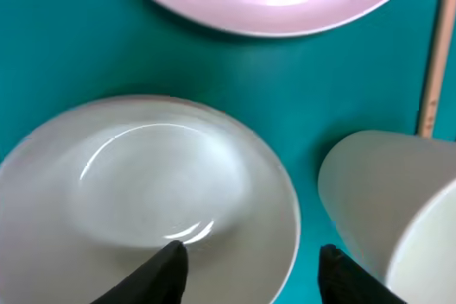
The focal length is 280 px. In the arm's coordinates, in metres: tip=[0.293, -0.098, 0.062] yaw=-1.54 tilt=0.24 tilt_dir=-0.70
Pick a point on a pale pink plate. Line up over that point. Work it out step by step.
Pale pink plate: pixel (251, 17)
Spot straight below the gripper: (235, 193)
Error right in the image ~ 0.009 m
Error up in the image ~ 0.085 m
Image right, in the arm's axes = (cos(yaw), sin(yaw)) = (cos(-1.54), sin(-1.54)) = (0.031, -1.000)
Image up, in the arm's axes = (-sin(yaw), cos(yaw)) = (1.000, 0.031)
Move = error right * image right + error up * image up = 0.009 * (0.031, -1.000) + 0.085 * (1.000, 0.031) = (0.085, -0.006) m
New position = tip + move = (0.293, -0.098) + (0.085, -0.006) = (0.378, -0.104) m
Length of the move = sqrt(0.085**2 + (-0.006)**2) = 0.085 m
Lined up to begin with (within 0.02 m)? 0.085 >= 0.02, so no
